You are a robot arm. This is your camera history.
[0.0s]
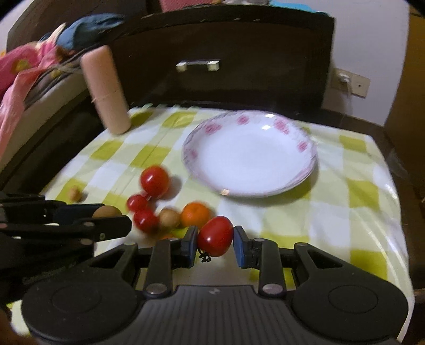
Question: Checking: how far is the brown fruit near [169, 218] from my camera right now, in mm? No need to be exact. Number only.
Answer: 212

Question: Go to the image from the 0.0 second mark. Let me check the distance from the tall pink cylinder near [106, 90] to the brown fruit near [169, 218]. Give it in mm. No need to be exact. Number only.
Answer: 274

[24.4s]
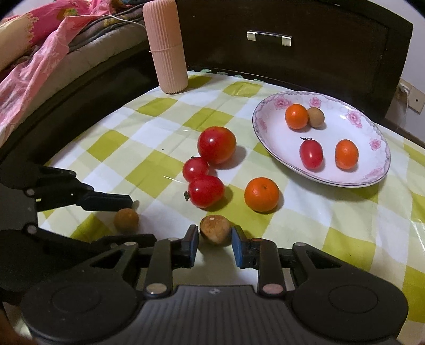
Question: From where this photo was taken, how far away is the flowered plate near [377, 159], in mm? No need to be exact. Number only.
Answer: 179

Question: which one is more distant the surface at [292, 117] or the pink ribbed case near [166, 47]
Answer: pink ribbed case near [166, 47]

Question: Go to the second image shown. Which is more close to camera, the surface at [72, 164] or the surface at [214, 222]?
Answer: surface at [214, 222]

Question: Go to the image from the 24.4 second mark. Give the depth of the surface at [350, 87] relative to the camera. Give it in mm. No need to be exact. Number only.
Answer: 291

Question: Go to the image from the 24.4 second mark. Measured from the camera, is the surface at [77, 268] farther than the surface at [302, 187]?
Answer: No

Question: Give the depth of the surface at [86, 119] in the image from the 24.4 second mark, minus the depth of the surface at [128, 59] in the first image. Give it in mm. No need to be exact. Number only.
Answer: -65

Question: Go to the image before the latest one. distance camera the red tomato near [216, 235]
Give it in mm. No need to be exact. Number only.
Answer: 129

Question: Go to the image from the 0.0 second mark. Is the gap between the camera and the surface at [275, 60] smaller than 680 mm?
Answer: Yes

